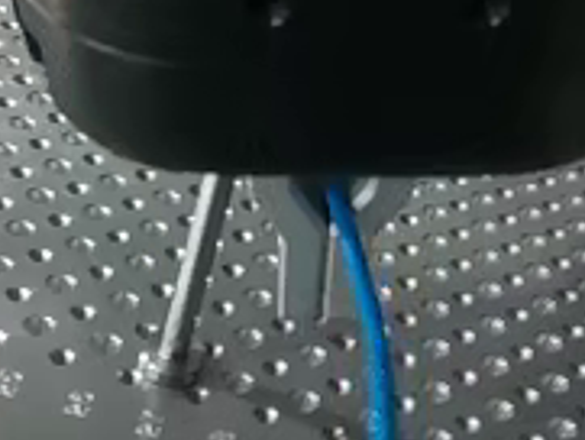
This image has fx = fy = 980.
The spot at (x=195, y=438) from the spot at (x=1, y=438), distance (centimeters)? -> Approximately 5.1 cm.
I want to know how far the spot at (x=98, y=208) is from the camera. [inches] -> 13.1 in, roughly.
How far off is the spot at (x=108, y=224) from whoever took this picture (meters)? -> The depth is 0.327 m.
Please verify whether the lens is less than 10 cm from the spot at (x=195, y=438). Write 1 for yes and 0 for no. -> 0
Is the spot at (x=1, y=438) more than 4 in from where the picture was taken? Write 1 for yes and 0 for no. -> 1
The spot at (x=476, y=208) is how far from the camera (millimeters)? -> I'd say 397 mm.
